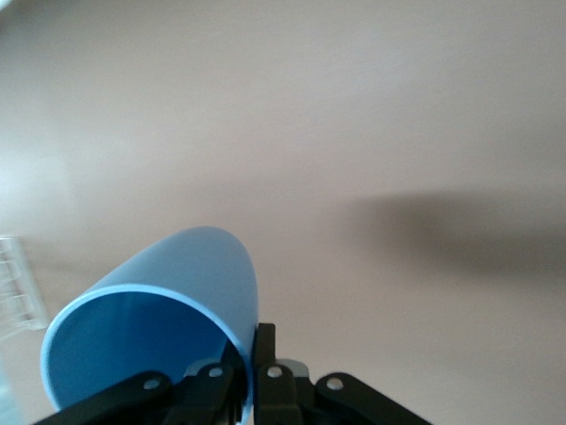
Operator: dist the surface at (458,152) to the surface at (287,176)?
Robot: Roughly 0.165 metres.
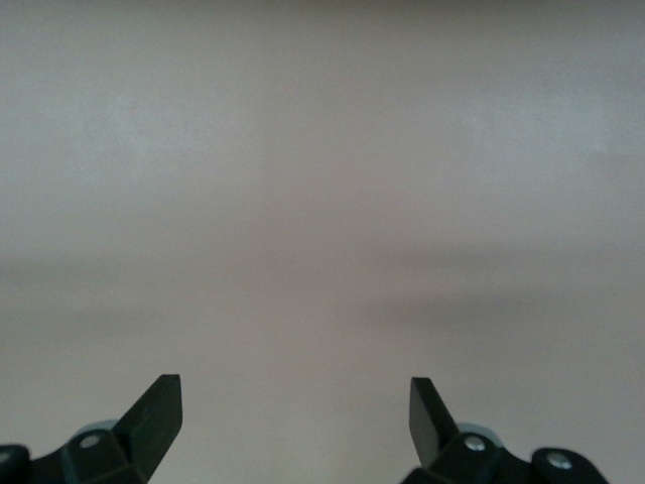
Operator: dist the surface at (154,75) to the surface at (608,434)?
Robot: Roughly 0.884 metres.
